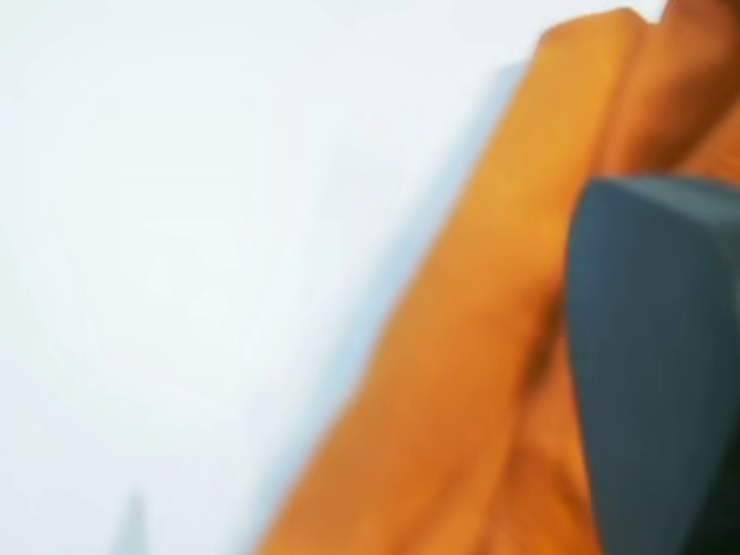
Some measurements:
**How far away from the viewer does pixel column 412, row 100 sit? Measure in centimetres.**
24.6 cm

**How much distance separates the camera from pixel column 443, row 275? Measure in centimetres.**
23.0 cm

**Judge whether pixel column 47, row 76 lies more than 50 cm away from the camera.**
no

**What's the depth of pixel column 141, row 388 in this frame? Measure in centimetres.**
22.5 cm

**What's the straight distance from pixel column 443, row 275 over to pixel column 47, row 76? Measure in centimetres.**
10.8 cm

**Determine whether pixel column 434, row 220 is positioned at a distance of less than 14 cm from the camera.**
no

